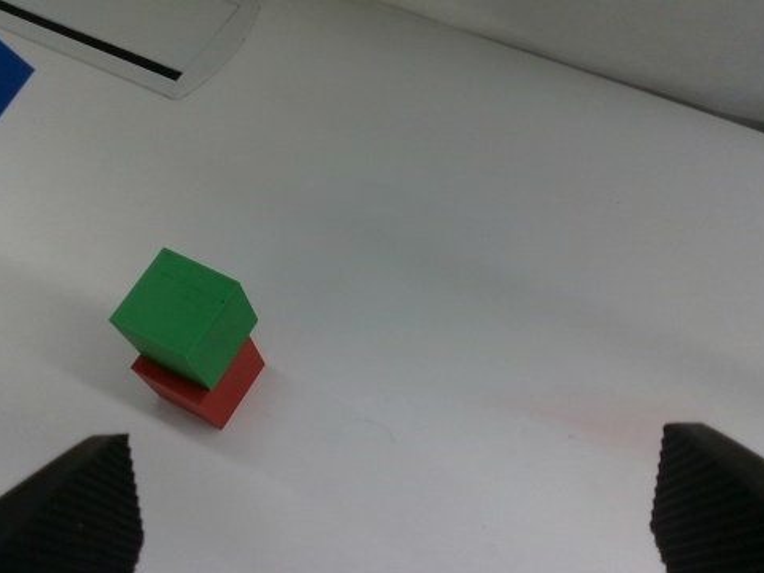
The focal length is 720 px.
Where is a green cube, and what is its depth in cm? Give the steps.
Location: (183, 317)
Opposite edges: (136, 283), (238, 349)
Size in the image = √((238 - 136)² + (349 - 283)²) = 121 px
Actual size ≈ 6.8 cm
Distance from the camera = focal length · actual size / size in the image = 720 · 6.8 / 121 = 40.5 cm
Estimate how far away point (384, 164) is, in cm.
54.6
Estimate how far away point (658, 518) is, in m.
0.119
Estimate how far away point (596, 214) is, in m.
0.517
